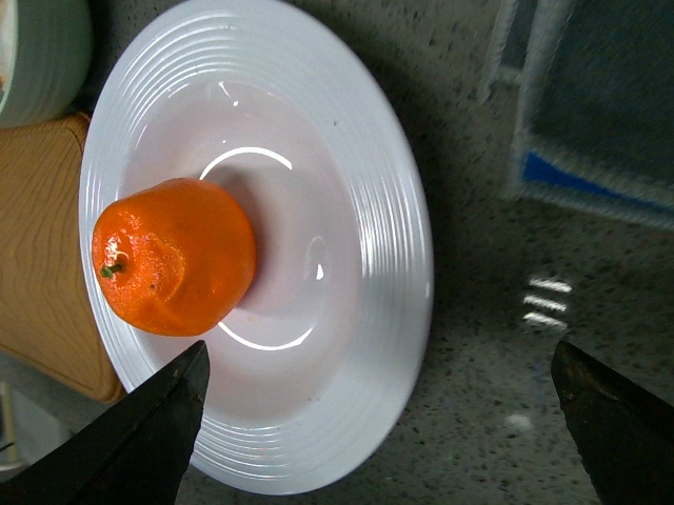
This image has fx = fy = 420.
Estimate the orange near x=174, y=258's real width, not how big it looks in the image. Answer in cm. A gripper closing on the orange near x=174, y=258 needs an opening of about 7.1 cm.
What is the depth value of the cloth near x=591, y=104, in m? The estimated depth of the cloth near x=591, y=104 from the camera is 0.119 m.
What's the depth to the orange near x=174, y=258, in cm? From where the picture was taken, the orange near x=174, y=258 is about 16.9 cm away.
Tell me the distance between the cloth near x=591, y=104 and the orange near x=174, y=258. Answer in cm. Measured point to point, the cloth near x=591, y=104 and the orange near x=174, y=258 are 15.4 cm apart.
